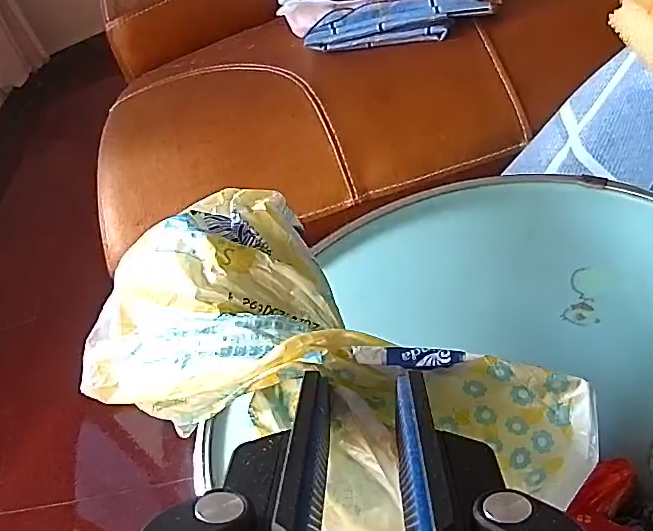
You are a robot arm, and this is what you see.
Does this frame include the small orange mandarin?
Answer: no
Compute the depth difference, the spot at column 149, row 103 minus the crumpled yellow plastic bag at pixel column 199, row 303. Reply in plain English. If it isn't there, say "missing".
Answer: The spot at column 149, row 103 is farther from the camera than the crumpled yellow plastic bag at pixel column 199, row 303 by 80.3 cm.
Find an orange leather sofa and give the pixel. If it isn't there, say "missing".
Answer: column 318, row 103
